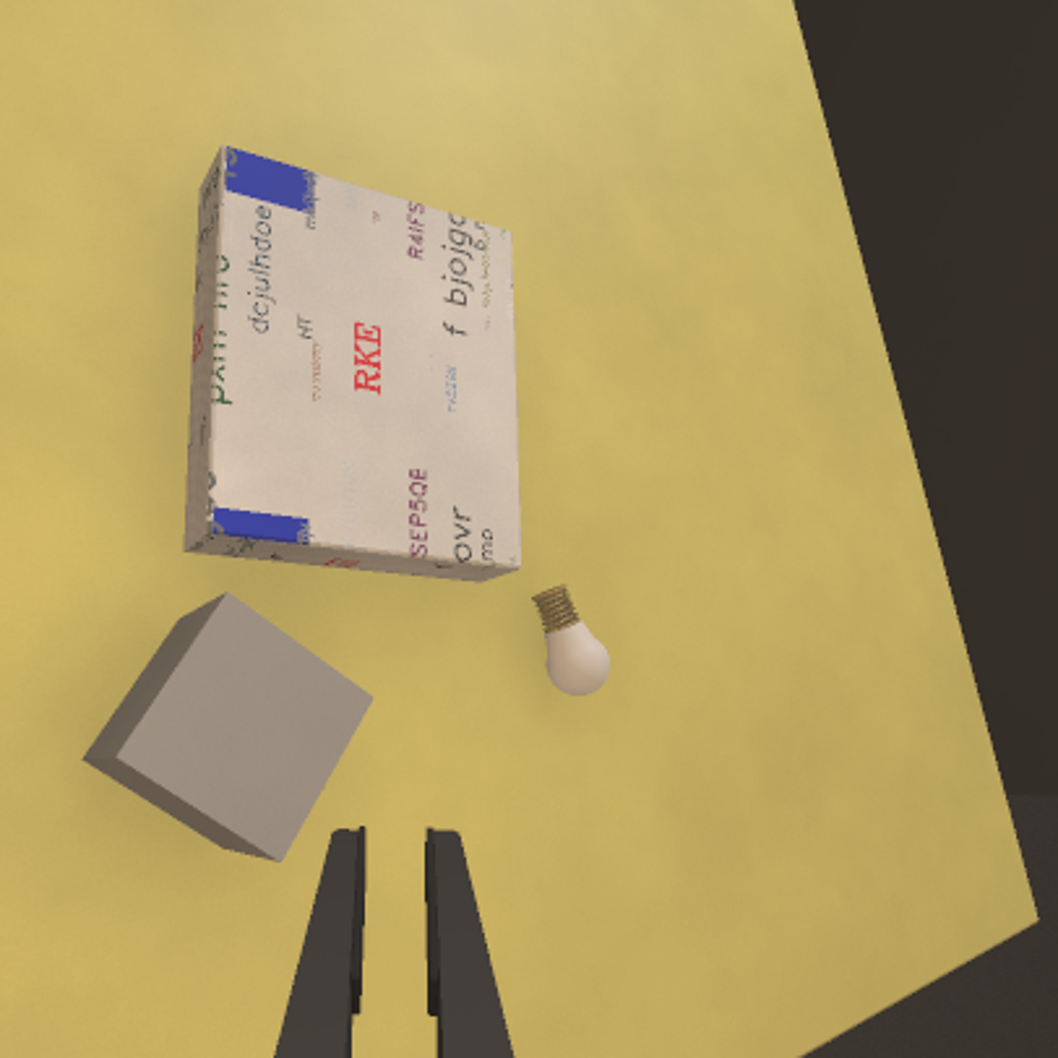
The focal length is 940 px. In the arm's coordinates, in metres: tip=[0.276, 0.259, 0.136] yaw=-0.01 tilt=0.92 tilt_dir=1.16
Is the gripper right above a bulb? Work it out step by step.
Bulb: at (569, 644)
Spot straight below the gripper: (234, 821)
Error right in the picture ≈ 0.112 m
Error up in the picture ≈ 0.050 m
Picture right, in the arm's axes = (cos(yaw), sin(yaw)) = (cos(-0.01), sin(-0.01)) = (1.000, -0.010)
Picture up, in the arm's axes = (-sin(yaw), cos(yaw)) = (0.010, 1.000)
Move = error right × picture right + error up × picture up = 0.112 × (1.000, -0.010) + 0.050 × (0.010, 1.000) = (0.113, 0.049) m
Goal = tip + move = (0.276, 0.259) + (0.113, 0.049) = (0.389, 0.308) m
Length of the move = √(0.113² + 0.049²) = 0.123 m
Lined up (within 0.02 m)? 0.123 ≥ 0.02, so no
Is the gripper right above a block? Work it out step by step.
Block: at (233, 728)
Spot straight below the gripper: (234, 821)
Error right in the picture ≈ -0.001 m
Error up in the picture ≈ 0.020 m
Picture right, in the arm's axes = (cos(yaw), sin(yaw)) = (cos(-0.01), sin(-0.01)) = (1.000, -0.010)
Picture up, in the arm's axes = (-sin(yaw), cos(yaw)) = (0.010, 1.000)
Move = error right × picture right + error up × picture up = -0.001 × (1.000, -0.010) + 0.020 × (0.010, 1.000) = (-0.001, 0.020) m
Goal = tip + move = (0.276, 0.259) + (-0.001, 0.020) = (0.275, 0.279) m
Length of the move = √((-0.001)² + 0.020²) = 0.02002 m
Lined up (within 0.02 m)? 0.02002 ≥ 0.02, so no
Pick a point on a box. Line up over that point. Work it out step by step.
Box: at (350, 379)
Spot straight below the gripper: (234, 821)
Error right in the picture ≈ 0.033 m
Error up in the picture ≈ 0.116 m
Picture right, in the arm's axes = (cos(yaw), sin(yaw)) = (cos(-0.01), sin(-0.01)) = (1.000, -0.010)
Picture up, in the arm's axes = (-sin(yaw), cos(yaw)) = (0.010, 1.000)
Move = error right × picture right + error up × picture up = 0.033 × (1.000, -0.010) + 0.116 × (0.010, 1.000) = (0.034, 0.116) m
Goal = tip + move = (0.276, 0.259) + (0.034, 0.116) = (0.310, 0.375) m
Length of the move = √(0.034² + 0.116²) = 0.121 m
Lined up before moving (within 0.02 m)? 0.121 ≥ 0.02, so no
